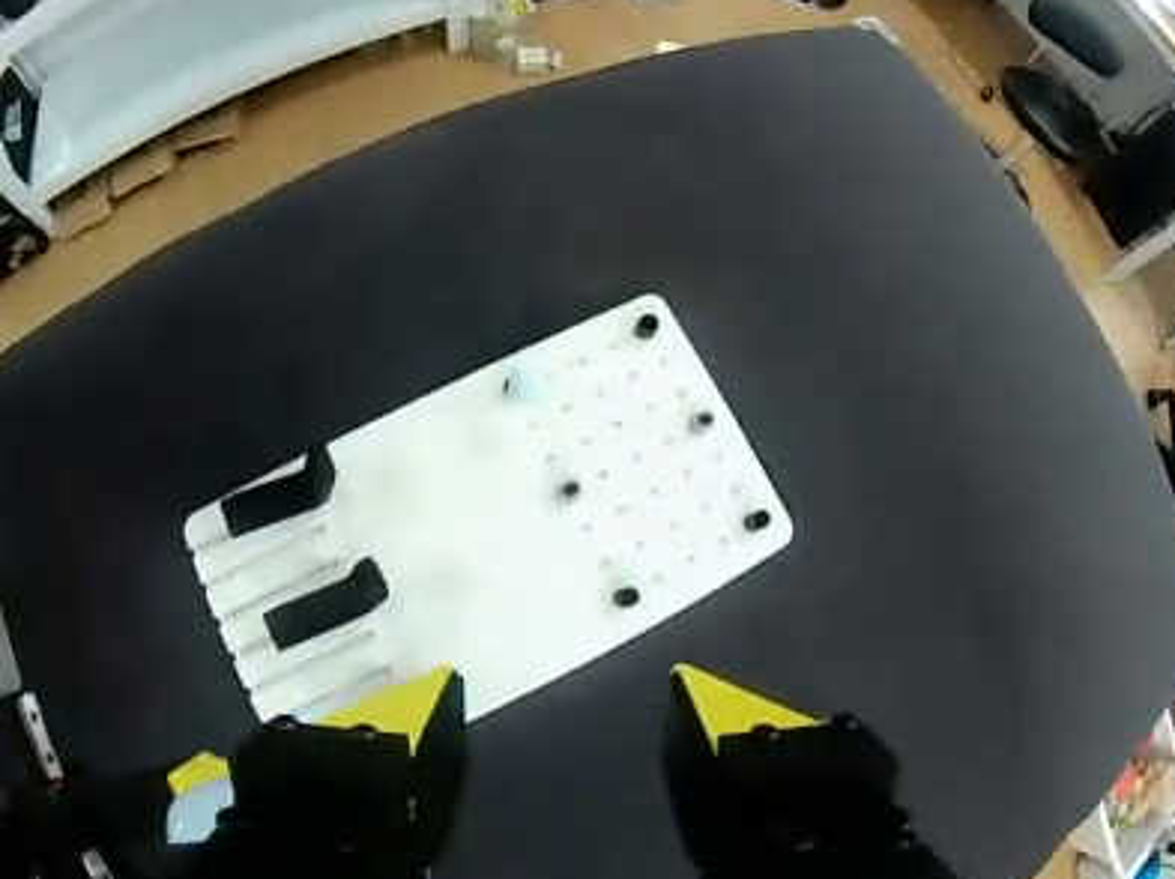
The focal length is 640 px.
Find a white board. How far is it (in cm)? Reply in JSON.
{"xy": [572, 482], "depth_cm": 31.3}
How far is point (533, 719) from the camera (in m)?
0.296
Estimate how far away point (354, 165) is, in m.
0.364
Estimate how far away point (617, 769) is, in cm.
29.3
